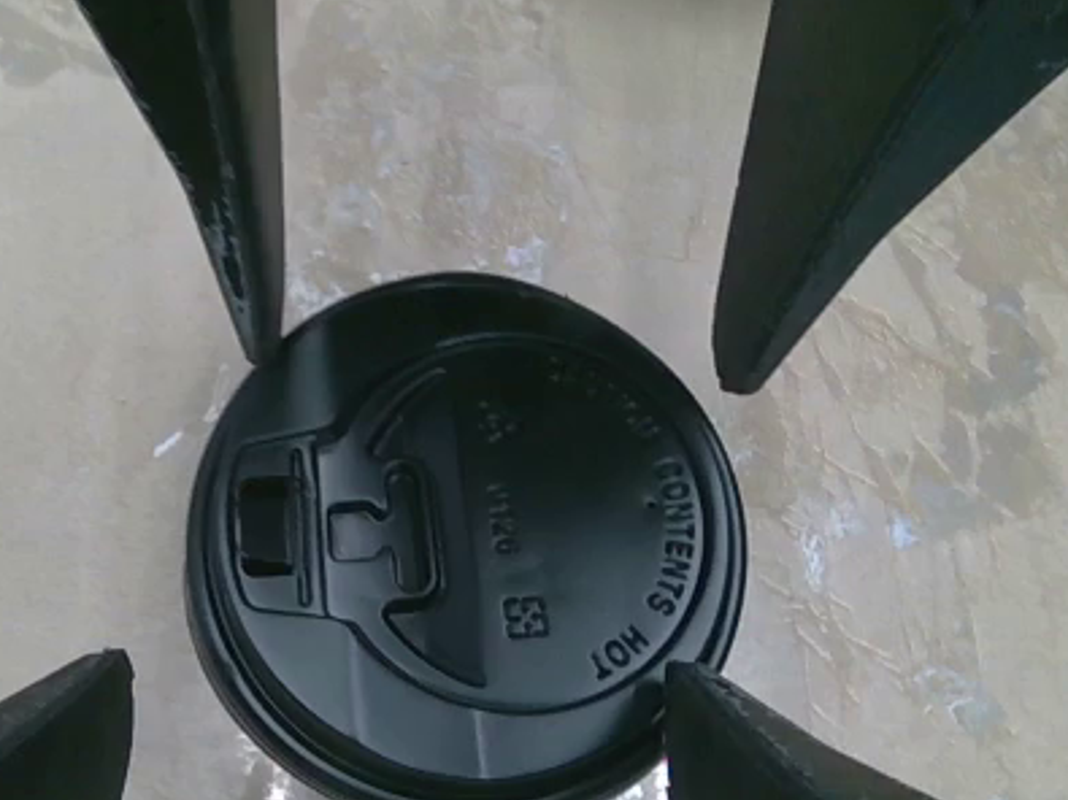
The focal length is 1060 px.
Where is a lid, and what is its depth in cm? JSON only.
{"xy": [469, 509], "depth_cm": 16.0}
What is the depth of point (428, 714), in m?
0.150
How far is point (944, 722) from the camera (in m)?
0.277
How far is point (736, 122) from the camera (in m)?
0.327
